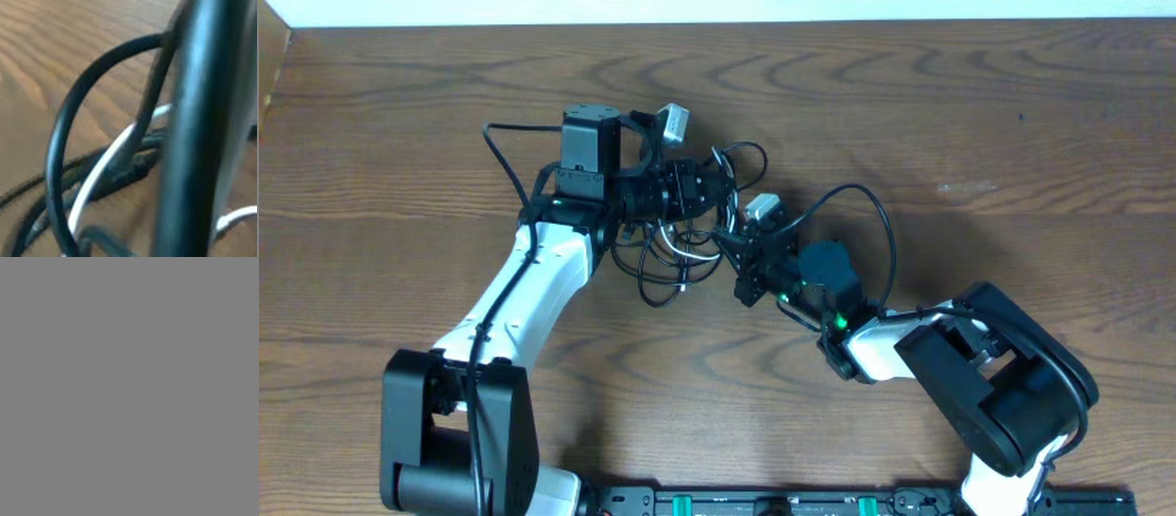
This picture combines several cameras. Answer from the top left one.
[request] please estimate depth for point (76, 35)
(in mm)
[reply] around 383 millimetres
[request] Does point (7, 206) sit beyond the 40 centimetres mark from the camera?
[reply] no
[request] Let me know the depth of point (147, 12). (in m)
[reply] around 0.37 metres
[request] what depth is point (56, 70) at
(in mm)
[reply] around 355 millimetres
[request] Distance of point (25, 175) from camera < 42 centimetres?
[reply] yes
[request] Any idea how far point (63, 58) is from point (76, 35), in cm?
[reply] around 3 centimetres
